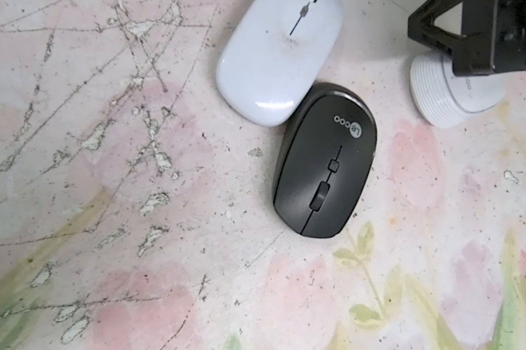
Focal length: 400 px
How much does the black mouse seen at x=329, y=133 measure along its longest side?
approximately 9.0 cm
